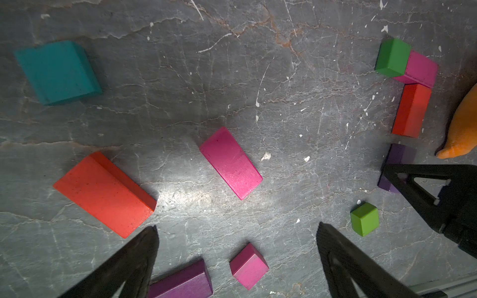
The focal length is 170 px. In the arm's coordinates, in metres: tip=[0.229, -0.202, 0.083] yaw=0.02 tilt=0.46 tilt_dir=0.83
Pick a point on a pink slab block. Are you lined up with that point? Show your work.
Pink slab block: pixel (221, 149)
Where the gripper would land: (214, 188)
Error right in the image ≈ 0.005 m
Error up in the image ≈ 0.038 m
Image right, in the arm's axes = (cos(yaw), sin(yaw)) = (cos(0.02), sin(0.02)) = (1.000, 0.020)
Image up, in the arm's axes = (-sin(yaw), cos(yaw)) = (-0.020, 1.000)
Move = error right × image right + error up × image up = 0.005 × (1.000, 0.020) + 0.038 × (-0.020, 1.000) = (0.004, 0.038) m
Target = tip + move = (0.229, -0.202) + (0.004, 0.038) = (0.233, -0.164) m
Length of the move = √(0.004² + 0.038²) = 0.038 m
Lined up (within 0.02 m)? 0.038 ≥ 0.02, so no
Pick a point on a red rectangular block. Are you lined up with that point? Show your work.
Red rectangular block: pixel (97, 185)
Where the gripper would land: (214, 188)
Error right in the image ≈ -0.086 m
Error up in the image ≈ 0.019 m
Image right, in the arm's axes = (cos(yaw), sin(yaw)) = (cos(0.02), sin(0.02)) = (1.000, 0.020)
Image up, in the arm's axes = (-sin(yaw), cos(yaw)) = (-0.020, 1.000)
Move = error right × image right + error up × image up = -0.086 × (1.000, 0.020) + 0.019 × (-0.020, 1.000) = (-0.086, 0.017) m
Target = tip + move = (0.229, -0.202) + (-0.086, 0.017) = (0.143, -0.185) m
Length of the move = √((-0.086)² + 0.017²) = 0.088 m
Lined up (within 0.02 m)? 0.088 ≥ 0.02, so no
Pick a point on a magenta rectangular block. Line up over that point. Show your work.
Magenta rectangular block: pixel (249, 267)
Where the gripper would land: (214, 188)
Error right in the image ≈ 0.031 m
Error up in the image ≈ -0.080 m
Image right, in the arm's axes = (cos(yaw), sin(yaw)) = (cos(0.02), sin(0.02)) = (1.000, 0.020)
Image up, in the arm's axes = (-sin(yaw), cos(yaw)) = (-0.020, 1.000)
Move = error right × image right + error up × image up = 0.031 × (1.000, 0.020) + (-0.080) × (-0.020, 1.000) = (0.033, -0.079) m
Target = tip + move = (0.229, -0.202) + (0.033, -0.079) = (0.262, -0.281) m
Length of the move = √(0.033² + (-0.079)²) = 0.086 m
Lined up to begin with (within 0.02 m)? 0.086 ≥ 0.02, so no
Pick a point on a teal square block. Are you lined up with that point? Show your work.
Teal square block: pixel (55, 65)
Where the gripper would land: (214, 188)
Error right in the image ≈ -0.098 m
Error up in the image ≈ 0.093 m
Image right, in the arm's axes = (cos(yaw), sin(yaw)) = (cos(0.02), sin(0.02)) = (1.000, 0.020)
Image up, in the arm's axes = (-sin(yaw), cos(yaw)) = (-0.020, 1.000)
Move = error right × image right + error up × image up = -0.098 × (1.000, 0.020) + 0.093 × (-0.020, 1.000) = (-0.100, 0.091) m
Target = tip + move = (0.229, -0.202) + (-0.100, 0.091) = (0.129, -0.111) m
Length of the move = √((-0.100)² + 0.091²) = 0.135 m
Lined up (within 0.02 m)? 0.135 ≥ 0.02, so no
